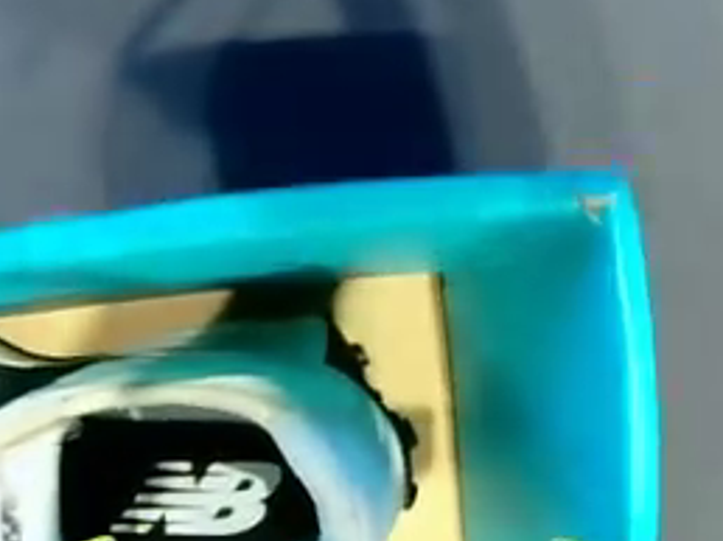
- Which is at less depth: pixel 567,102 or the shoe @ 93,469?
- the shoe @ 93,469
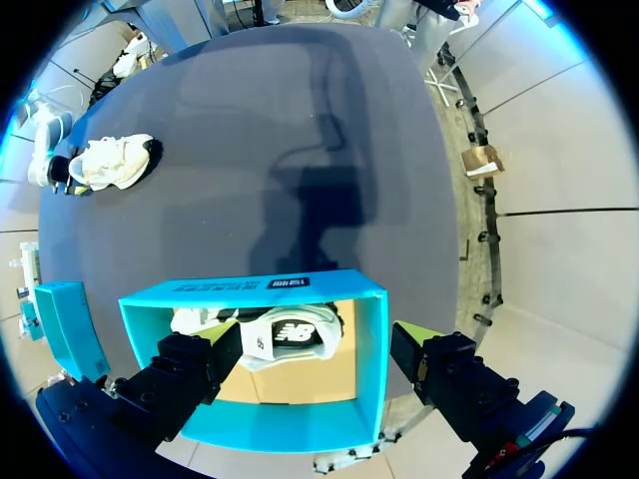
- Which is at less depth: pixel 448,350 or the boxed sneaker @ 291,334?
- pixel 448,350
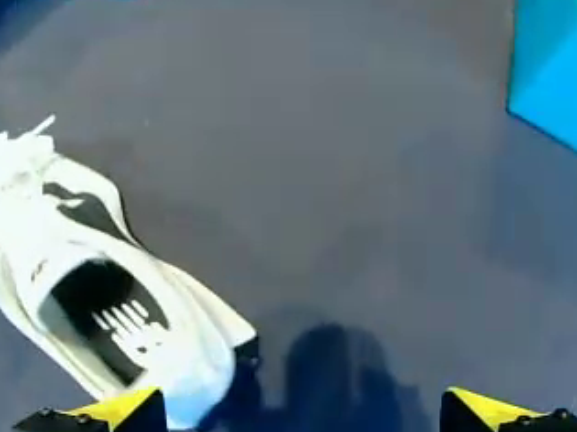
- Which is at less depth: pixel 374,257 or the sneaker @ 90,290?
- the sneaker @ 90,290
